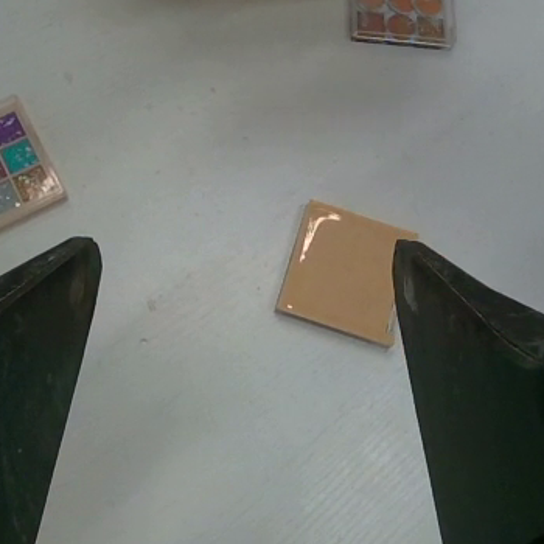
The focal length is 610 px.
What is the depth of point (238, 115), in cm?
38.1
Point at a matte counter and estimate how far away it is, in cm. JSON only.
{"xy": [185, 118], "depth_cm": 37.6}
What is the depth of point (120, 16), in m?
0.397
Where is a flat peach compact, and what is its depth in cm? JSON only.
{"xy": [347, 269], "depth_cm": 34.6}
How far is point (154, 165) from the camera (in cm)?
36.4
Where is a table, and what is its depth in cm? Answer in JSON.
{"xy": [170, 322], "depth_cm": 33.2}
